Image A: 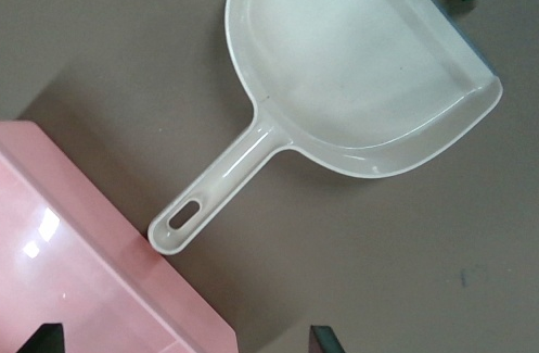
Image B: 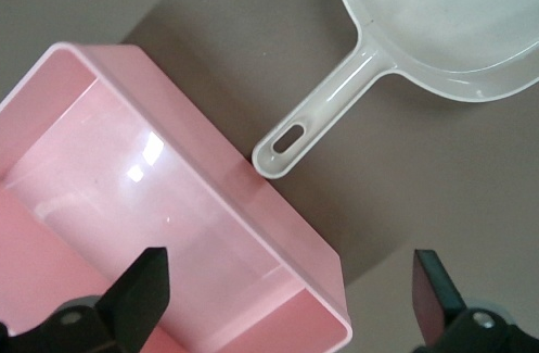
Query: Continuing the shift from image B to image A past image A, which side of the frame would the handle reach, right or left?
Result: Left.
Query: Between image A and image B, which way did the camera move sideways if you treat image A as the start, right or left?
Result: Left.
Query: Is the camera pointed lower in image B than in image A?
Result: Yes.
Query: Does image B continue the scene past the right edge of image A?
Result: No.
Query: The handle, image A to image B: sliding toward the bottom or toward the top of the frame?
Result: Toward the top.
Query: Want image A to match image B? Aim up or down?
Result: Down.
